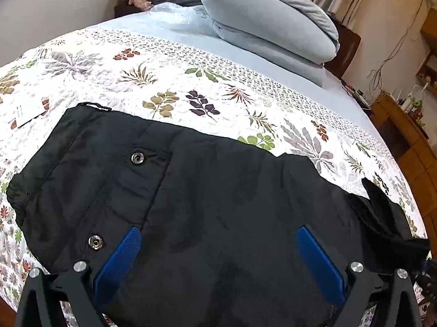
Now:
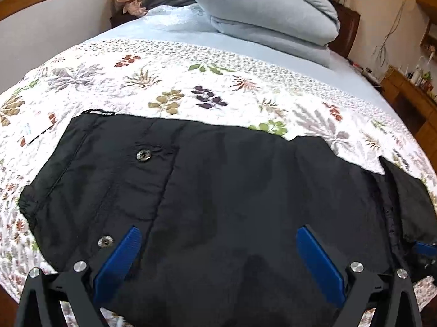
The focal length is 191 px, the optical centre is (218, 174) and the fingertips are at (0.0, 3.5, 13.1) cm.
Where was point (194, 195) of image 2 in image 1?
[184, 202]
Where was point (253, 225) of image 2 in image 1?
[239, 235]
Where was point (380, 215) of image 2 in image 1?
[357, 235]
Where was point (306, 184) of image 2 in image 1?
[290, 200]
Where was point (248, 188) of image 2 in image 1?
[235, 200]
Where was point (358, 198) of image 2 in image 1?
[338, 218]
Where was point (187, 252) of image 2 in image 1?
[175, 256]
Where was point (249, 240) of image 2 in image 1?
[234, 249]
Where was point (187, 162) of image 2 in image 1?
[180, 169]
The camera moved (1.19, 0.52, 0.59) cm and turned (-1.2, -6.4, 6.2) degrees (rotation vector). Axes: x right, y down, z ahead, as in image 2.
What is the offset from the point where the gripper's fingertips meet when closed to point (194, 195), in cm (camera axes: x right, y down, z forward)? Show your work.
Same point in image 1: (184, 202)
Lens distortion: small
With the camera's turn undone = (184, 202) rotated by (1.2, 6.4, -6.2) degrees = (209, 200)
Shift in x = 209 - 194 = 15 px
Pixels from centre = 209 - 218 = -9 px
Depth = (focal length * move right - pixels from centre * move ahead) / shift = (191 * 1.19 - (-9) * 0.59) / 15 = (227.29 - (-5.31)) / 15 = 232.6 / 15 = 15.5 cm
Right of the camera = (x - centre x) * depth / focal length = (194 - 218) * 15.5 / 191 = -1.9 cm
Down from the camera = (y - centre y) * depth / focal length = (195 - 174) * 15.5 / 191 = 1.7 cm
From the fingertips = (right, down, depth) - fingertips = (-1.9, 1.7, 15.5) - (0.0, 3.5, 13.1) = (-1.9, -1.8, 2.4) cm
Between the fingers? no
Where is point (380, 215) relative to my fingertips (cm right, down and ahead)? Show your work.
Same point in image 1: (357, 235)
Lens distortion: too large to triangulate
Estimated depth ~ 18.9 cm
Right of the camera ~ 22.5 cm
Down from the camera ~ 5.7 cm
From the fingertips = (right, down, depth) - fingertips = (22.5, 5.7, 18.9) - (0.0, 3.5, 13.1) = (22.5, 2.2, 5.8) cm
Between the fingers? no
